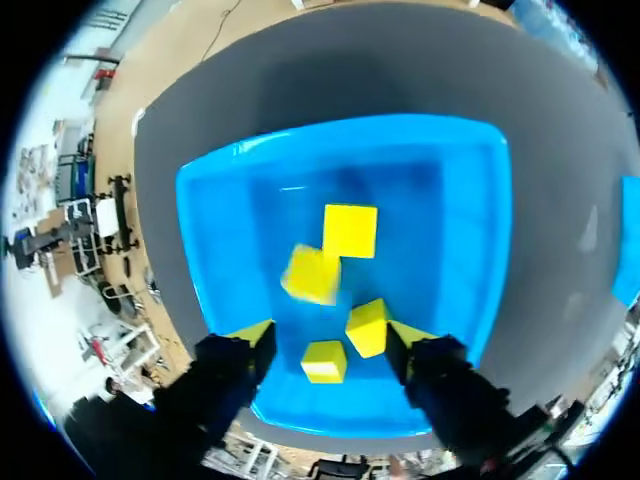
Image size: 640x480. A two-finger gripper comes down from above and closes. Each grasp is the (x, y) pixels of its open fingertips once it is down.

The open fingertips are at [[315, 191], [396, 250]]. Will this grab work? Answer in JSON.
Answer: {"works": false, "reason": "blocked"}

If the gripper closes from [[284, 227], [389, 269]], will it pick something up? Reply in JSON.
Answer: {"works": true}

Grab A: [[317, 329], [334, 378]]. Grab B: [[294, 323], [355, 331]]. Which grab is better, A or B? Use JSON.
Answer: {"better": "A", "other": "misses"}

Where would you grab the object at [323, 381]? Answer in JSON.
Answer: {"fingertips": [[301, 357], [355, 355]]}

